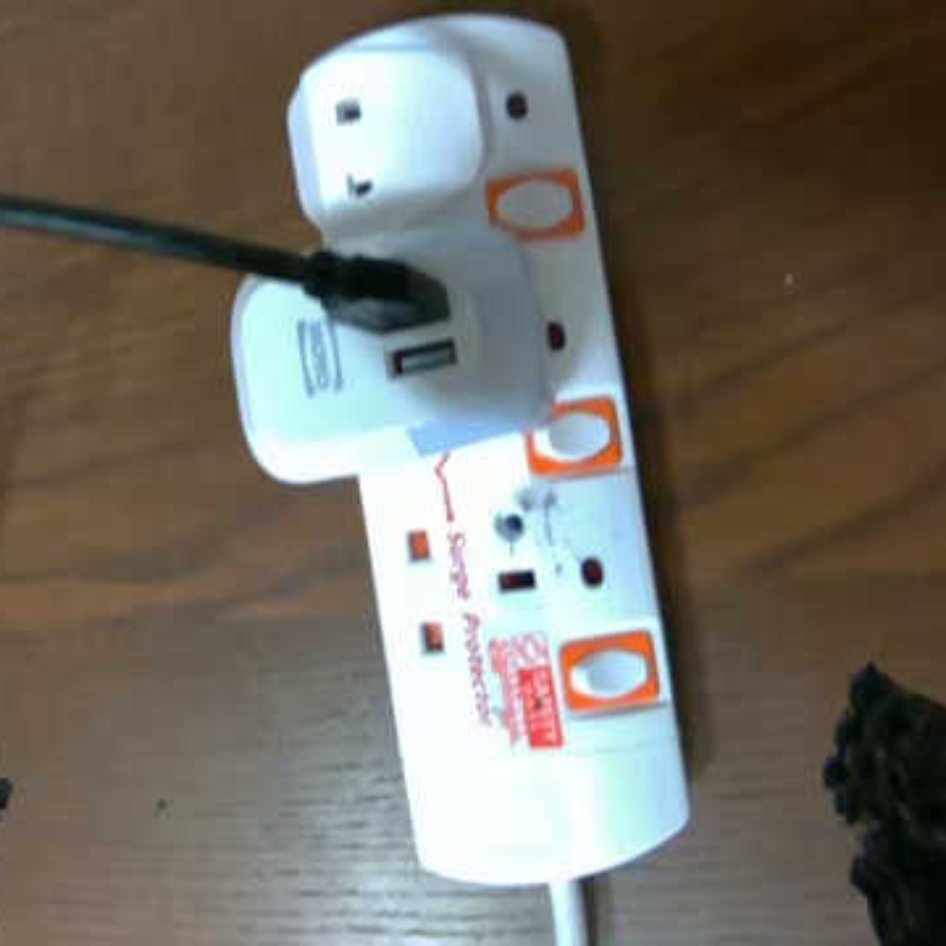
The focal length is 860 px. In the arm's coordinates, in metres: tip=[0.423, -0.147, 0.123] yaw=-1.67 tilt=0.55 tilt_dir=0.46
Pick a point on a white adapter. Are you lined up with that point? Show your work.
White adapter: at (432, 106)
Spot straight below the gripper: (520, 636)
Error right in the picture ~ -0.019 m
Error up in the picture ~ 0.122 m
Picture right, in the arm's axes = (cos(yaw), sin(yaw)) = (cos(-1.67), sin(-1.67)) = (-0.099, -0.995)
Picture up, in the arm's axes = (-sin(yaw), cos(yaw)) = (0.995, -0.099)
Move = error right * picture right + error up * picture up = -0.019 * (-0.099, -0.995) + 0.122 * (0.995, -0.099) = (0.123, 0.007) m
Target = tip + move = (0.423, -0.147) + (0.123, 0.007) = (0.546, -0.140) m
Length of the move = sqrt(0.123**2 + 0.007**2) = 0.123 m
Lined up (within 0.02 m)? 0.123 >= 0.02, so no
